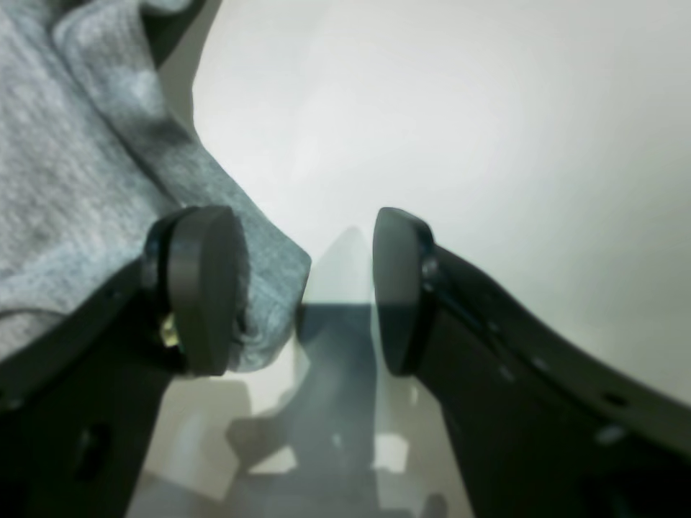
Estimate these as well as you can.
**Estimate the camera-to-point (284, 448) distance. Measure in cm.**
Approx. 10.7 cm

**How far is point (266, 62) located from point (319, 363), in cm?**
Approx. 8.1 cm

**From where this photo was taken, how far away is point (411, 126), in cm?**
Approx. 10.7 cm

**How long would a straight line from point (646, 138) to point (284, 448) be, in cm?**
Approx. 13.4 cm

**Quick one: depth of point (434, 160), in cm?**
Approx. 10.8 cm

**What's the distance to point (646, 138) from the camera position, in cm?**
Approx. 11.6 cm

